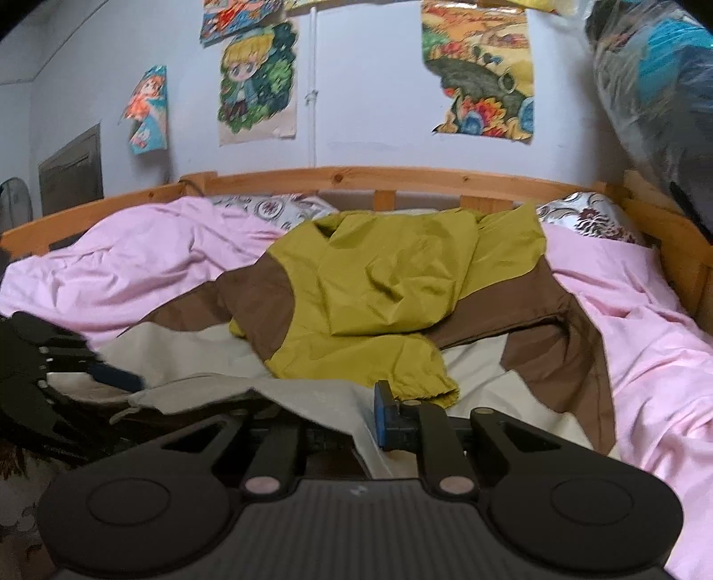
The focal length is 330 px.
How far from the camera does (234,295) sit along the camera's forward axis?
0.43 metres

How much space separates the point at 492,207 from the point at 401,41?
449 millimetres

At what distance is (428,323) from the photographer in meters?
0.37

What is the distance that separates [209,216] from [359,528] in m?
0.65

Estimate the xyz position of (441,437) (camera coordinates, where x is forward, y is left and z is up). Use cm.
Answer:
(7.6, -2.0, -3.2)

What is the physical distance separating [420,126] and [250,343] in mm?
597

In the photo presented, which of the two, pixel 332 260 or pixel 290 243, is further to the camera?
pixel 290 243

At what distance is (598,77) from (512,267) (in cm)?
43.5

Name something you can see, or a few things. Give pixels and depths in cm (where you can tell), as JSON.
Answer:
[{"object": "posters", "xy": [483, 72], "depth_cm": 55.9}, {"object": "bed rail", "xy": [356, 176], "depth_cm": 67.9}, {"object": "bag", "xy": [659, 89]}]

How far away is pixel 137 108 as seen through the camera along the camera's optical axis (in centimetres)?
66.3

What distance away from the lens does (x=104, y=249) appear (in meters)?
0.45

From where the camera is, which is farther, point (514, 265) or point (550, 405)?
point (514, 265)

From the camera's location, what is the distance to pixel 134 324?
37.4 centimetres

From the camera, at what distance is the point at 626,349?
251 millimetres

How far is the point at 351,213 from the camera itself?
0.56m

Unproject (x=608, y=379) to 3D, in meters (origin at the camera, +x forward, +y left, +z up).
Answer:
(0.212, -0.202, -0.056)

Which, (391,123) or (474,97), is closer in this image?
(474,97)

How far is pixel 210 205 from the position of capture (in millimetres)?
601
